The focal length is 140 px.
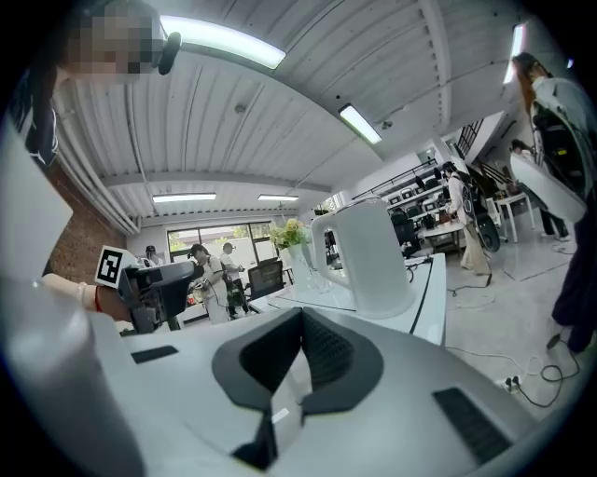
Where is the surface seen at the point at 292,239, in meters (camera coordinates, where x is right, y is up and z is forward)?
(-0.044, -0.003, 0.679)

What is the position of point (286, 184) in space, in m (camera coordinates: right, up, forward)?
(-0.369, 1.372, 3.399)

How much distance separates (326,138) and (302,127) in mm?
591

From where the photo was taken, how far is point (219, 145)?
1.771 m

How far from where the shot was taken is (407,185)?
2606mm

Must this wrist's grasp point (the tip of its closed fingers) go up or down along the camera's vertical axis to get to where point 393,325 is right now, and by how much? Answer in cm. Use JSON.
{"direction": "down", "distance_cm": 11.5}

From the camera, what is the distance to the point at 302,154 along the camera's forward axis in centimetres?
259.3

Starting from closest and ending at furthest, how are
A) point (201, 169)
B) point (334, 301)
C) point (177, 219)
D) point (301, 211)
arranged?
point (334, 301) → point (201, 169) → point (177, 219) → point (301, 211)

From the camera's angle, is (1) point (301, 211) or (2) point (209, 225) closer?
(2) point (209, 225)

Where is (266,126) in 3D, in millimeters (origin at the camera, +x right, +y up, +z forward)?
(-520, 1675, 1721)

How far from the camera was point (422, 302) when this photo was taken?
244 millimetres

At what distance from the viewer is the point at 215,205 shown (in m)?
3.494

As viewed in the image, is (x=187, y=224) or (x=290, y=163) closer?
(x=290, y=163)

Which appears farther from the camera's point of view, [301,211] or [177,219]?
[301,211]

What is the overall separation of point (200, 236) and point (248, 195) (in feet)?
6.434

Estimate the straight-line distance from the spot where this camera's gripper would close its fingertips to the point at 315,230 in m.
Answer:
0.232

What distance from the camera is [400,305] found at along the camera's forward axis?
9.78 inches

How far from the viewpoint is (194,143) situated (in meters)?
1.520

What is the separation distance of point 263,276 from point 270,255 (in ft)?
10.159

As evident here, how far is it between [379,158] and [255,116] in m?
2.909

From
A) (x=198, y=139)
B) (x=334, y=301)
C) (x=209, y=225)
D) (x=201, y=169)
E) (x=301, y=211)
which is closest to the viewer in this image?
(x=334, y=301)

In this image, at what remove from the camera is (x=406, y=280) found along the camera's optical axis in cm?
26.2

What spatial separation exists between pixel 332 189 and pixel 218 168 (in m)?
3.390

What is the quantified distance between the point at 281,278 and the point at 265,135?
2.190m

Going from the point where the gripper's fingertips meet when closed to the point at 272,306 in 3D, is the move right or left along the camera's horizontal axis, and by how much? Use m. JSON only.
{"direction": "left", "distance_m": 0.117}

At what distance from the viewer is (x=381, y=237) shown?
264 mm

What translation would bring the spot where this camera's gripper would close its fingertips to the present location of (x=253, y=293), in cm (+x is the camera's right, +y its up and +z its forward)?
(-57.9, -60.1, 149.3)
